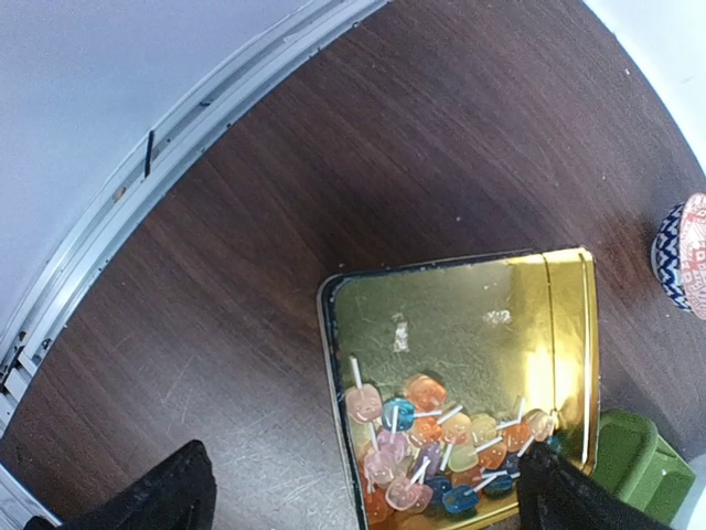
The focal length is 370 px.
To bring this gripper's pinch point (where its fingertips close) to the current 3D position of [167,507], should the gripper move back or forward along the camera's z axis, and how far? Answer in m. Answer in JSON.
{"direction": "back", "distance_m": 0.025}

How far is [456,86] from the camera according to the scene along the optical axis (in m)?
0.248

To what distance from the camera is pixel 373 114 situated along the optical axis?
234 millimetres

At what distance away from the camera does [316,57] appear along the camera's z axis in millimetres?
227

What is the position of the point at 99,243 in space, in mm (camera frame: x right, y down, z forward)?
(-179, -22, 210)

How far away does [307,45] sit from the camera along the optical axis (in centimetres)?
22.8

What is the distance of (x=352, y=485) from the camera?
0.593 feet

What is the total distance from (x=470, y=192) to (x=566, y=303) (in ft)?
0.340

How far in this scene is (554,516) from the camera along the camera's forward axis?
71mm

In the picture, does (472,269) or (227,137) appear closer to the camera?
(227,137)

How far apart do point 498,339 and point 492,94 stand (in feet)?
0.612

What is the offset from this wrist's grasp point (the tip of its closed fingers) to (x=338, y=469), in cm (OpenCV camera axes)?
(-1.7, 7.6, 13.1)

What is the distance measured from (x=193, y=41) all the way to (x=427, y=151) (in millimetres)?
172

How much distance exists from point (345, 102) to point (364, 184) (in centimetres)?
6.0

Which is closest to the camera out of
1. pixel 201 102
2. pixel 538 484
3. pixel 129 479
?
pixel 538 484

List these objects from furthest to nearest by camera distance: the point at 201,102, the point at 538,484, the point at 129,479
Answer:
the point at 201,102
the point at 129,479
the point at 538,484

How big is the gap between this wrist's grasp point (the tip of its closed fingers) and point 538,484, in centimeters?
4.7

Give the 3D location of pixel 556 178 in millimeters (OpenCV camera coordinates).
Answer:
(157, -79, 265)

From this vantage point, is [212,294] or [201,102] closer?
[212,294]

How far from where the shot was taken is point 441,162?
24.3 centimetres

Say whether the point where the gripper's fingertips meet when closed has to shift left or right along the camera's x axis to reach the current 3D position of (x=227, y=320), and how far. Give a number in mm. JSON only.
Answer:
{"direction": "left", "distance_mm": 82}

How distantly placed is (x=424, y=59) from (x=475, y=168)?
0.304 feet

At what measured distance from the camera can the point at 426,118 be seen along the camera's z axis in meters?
0.242

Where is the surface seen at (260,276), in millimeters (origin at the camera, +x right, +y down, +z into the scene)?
(-61, 0, 217)

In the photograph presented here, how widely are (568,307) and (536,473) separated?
7.14 inches

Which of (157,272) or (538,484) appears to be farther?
(157,272)

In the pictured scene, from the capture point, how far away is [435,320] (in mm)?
235
